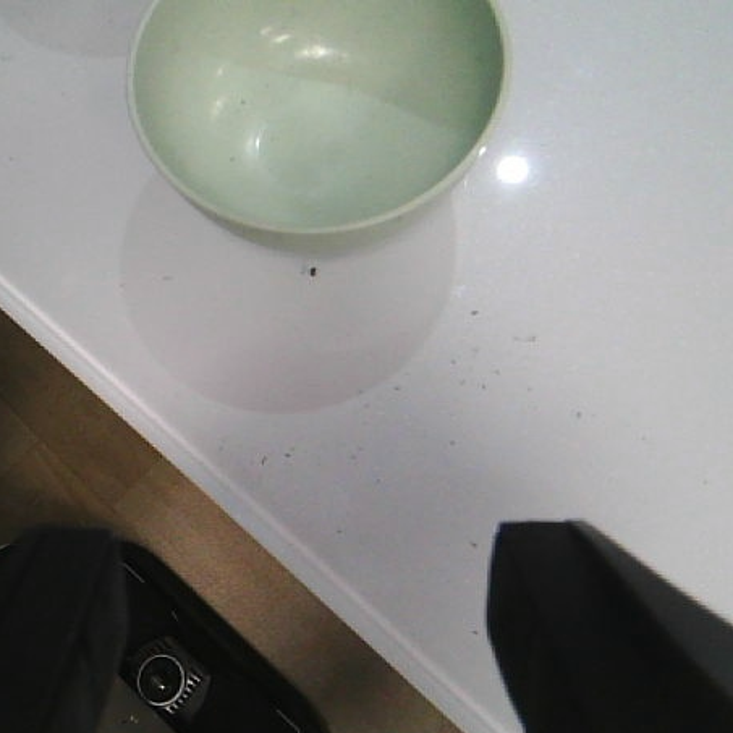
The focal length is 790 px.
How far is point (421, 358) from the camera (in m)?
0.31
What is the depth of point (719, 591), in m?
0.28
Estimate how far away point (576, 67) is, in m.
0.35
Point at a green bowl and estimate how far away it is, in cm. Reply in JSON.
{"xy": [303, 117], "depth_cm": 33.4}
